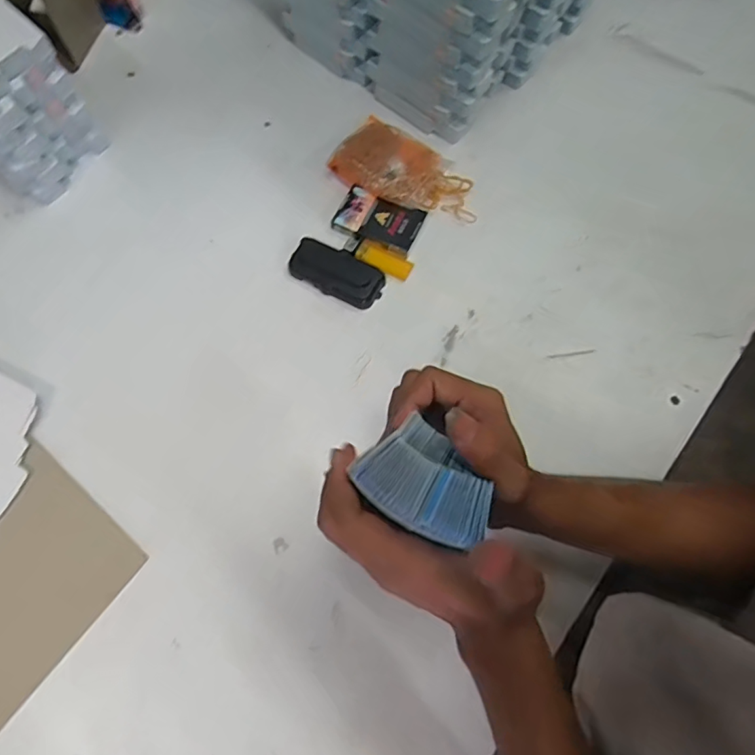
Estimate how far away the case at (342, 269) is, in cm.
60.0
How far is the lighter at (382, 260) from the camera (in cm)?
60.3
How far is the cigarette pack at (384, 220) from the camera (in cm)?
61.8
